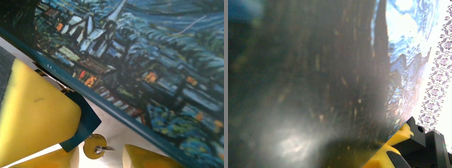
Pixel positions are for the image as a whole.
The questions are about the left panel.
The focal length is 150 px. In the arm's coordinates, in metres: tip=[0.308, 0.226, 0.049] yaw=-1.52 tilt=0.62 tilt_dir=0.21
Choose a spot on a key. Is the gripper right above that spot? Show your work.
Key: pixel (102, 148)
Going straight down, the gripper lands at: (101, 151)
Gap right in the picture ≈ 0.001 m
Gap up in the picture ≈ 0.001 m
Picture right, in the arm's axes = (cos(yaw), sin(yaw)) = (cos(-1.52), sin(-1.52)) = (0.051, -0.999)
Picture up, in the arm's axes = (-sin(yaw), cos(yaw)) = (0.999, 0.051)
Move = gap right × picture right + gap up × picture up = 0.001 × (0.051, -0.999) + 0.001 × (0.999, 0.051) = (0.001, -0.001) m
Goal = tip + move = (0.308, 0.226) + (0.001, -0.001) = (0.309, 0.225) m
Distance to move = √(0.001² + (-0.001)²) = 0.001 m
Lined up (within 0.02 m)? 0.001 < 0.02, so yes
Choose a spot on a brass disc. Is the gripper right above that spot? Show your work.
Brass disc: pixel (92, 146)
Going straight down, the gripper lands at: (101, 151)
Gap right in the picture ≈ -0.005 m
Gap up in the picture ≈ 0.004 m
Picture right, in the arm's axes = (cos(yaw), sin(yaw)) = (cos(-1.52), sin(-1.52)) = (0.051, -0.999)
Picture up, in the arm's axes = (-sin(yaw), cos(yaw)) = (0.999, 0.051)
Move = gap right × picture right + gap up × picture up = -0.005 × (0.051, -0.999) + 0.004 × (0.999, 0.051) = (0.004, 0.005) m
Goal = tip + move = (0.308, 0.226) + (0.004, 0.005) = (0.312, 0.231) m
Distance to move = √(0.004² + 0.005²) = 0.006 m
Lined up (within 0.02 m)? 0.006 < 0.02, so yes
